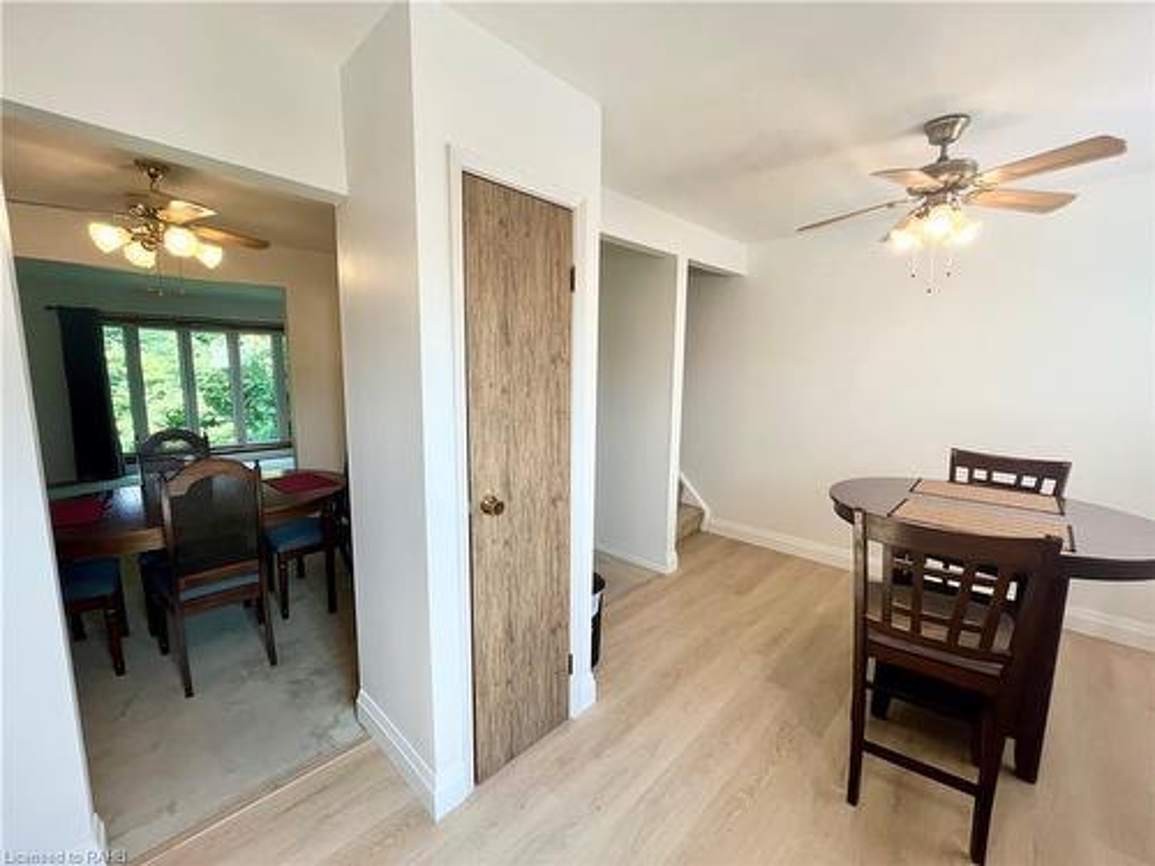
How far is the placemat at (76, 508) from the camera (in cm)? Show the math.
Opposite edges: (51, 515), (108, 506)
Real span ~ 27.9 cm
Span in the image = sqrt((108 - 51)**2 + (515 - 506)**2) = 58 px
Focal length ~ 490 px
Depth = focal length * real span / span in the image = 490 * 27.9 / 58 = 235.7 cm
